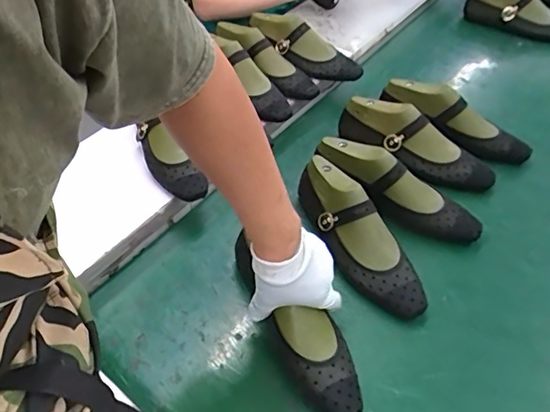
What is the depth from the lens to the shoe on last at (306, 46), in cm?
108.7
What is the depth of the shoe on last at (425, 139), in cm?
89.1
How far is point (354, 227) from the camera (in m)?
0.69
